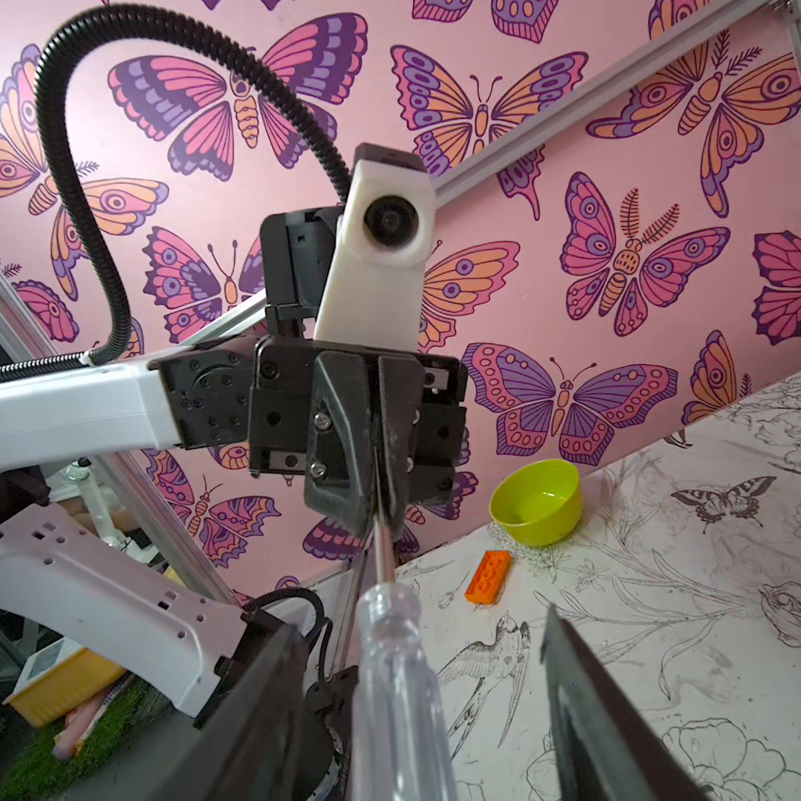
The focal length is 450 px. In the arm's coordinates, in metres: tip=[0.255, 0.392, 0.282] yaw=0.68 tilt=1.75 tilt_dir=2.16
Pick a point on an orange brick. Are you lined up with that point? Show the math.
Orange brick: at (489, 577)
Going straight down, the gripper lands at: (417, 647)
Offset right in the picture ≈ -0.044 m, ignoring height (the point only appears right of the landing spot because of the viewpoint)
Offset up in the picture ≈ 0.359 m
Picture right, in the arm's axes = (cos(yaw), sin(yaw)) = (cos(0.68), sin(0.68)) = (0.778, 0.629)
Picture up, in the arm's axes = (-sin(yaw), cos(yaw)) = (-0.629, 0.778)
Move = offset right * picture right + offset up * picture up = -0.044 * (0.778, 0.629) + 0.359 * (-0.629, 0.778) = (-0.260, 0.252) m
New position = tip + move = (0.255, 0.392) + (-0.260, 0.252) = (-0.005, 0.644) m
Distance to move = sqrt((-0.260)^2 + 0.252^2) = 0.362 m
Lined up (within 0.02 m)? 0.362 >= 0.02, so no
